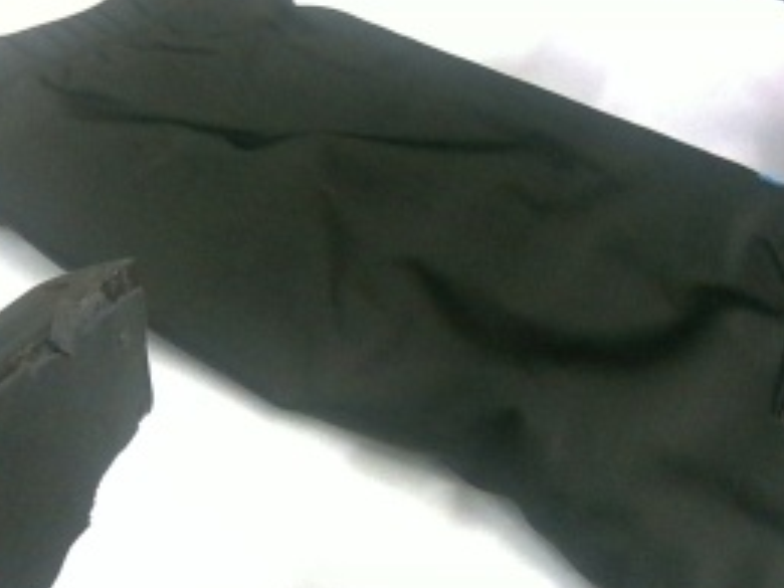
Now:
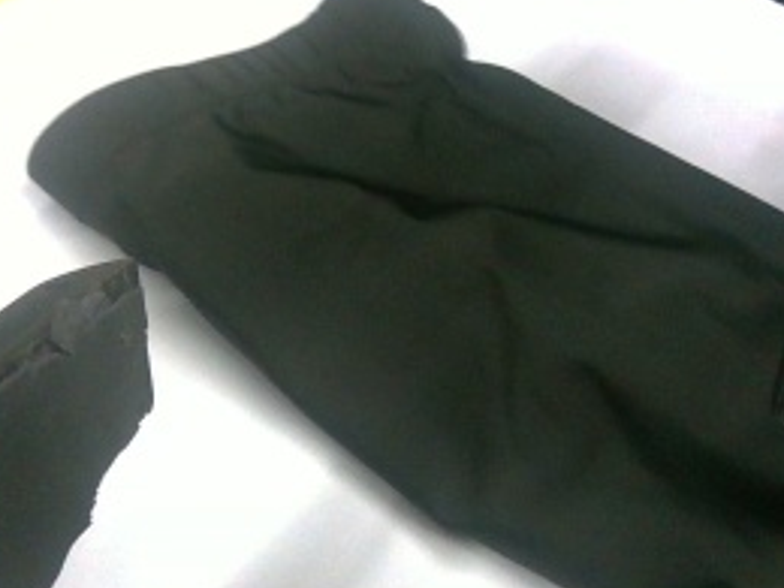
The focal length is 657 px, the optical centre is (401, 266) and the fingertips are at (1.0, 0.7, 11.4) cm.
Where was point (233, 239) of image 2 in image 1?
[68, 187]
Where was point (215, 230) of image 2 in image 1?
[50, 180]
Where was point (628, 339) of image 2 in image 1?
[450, 233]
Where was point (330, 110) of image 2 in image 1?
[158, 62]
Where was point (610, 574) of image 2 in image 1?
[415, 418]
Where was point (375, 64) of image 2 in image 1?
[203, 17]
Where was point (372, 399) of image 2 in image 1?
[210, 310]
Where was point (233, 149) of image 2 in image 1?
[61, 105]
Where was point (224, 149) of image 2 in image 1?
[52, 106]
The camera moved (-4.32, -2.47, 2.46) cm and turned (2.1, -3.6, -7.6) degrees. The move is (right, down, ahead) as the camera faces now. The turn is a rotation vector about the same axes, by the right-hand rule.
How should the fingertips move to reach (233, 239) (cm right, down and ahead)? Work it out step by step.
Same point in image 1: (68, 187)
Lens distortion: small
Corrected for the turn = (68, 187) rotated by (-2.1, 3.6, 7.6) degrees = (131, 174)
Parallax in x = 131 - 233 = -102 px
Pixels from centre = 131 - 401 = -270 px
Depth = (focal length × move right - pixels from centre × move ahead) / parallax = (657 × (-4.32) - (-270) × 2.46) / (-102) = (-2838.24 - (-664.2)) / (-102) = -2174.04 / (-102) = 21.3 cm
Right of the camera = (x - centre x) × depth / focal length = (233 - 401) × 21.3 / 657 = -5.4 cm
Down from the camera = (y - centre y) × depth / focal length = (239 - 266) × 21.3 / 657 = -0.9 cm
Offset = (right, down, depth) - fingertips = (-5.4, -0.9, 21.3) - (1.0, 0.7, 11.4) = (-6.4, -1.6, 9.9) cm
Between the fingers? no
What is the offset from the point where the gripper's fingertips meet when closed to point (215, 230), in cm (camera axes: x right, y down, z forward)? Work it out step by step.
Same point in image 1: (50, 180)
Lens distortion: small
Corrected for the turn = (50, 180) rotated by (-2.1, 3.6, 7.6) degrees = (115, 165)
Parallax in x = 115 - 215 = -100 px
Pixels from centre = 115 - 401 = -286 px
Depth = (focal length × move right - pixels from centre × move ahead) / parallax = (657 × (-4.32) - (-286) × 2.46) / (-100) = (-2838.24 - (-703.56)) / (-100) = -2134.68 / (-100) = 21.3 cm
Right of the camera = (x - centre x) × depth / focal length = (215 - 401) × 21.3 / 657 = -6.0 cm
Down from the camera = (y - centre y) × depth / focal length = (230 - 266) × 21.3 / 657 = -1.2 cm
Offset = (right, down, depth) - fingertips = (-6.0, -1.2, 21.3) - (1.0, 0.7, 11.4) = (-7.0, -1.9, 9.9) cm
Between the fingers? no
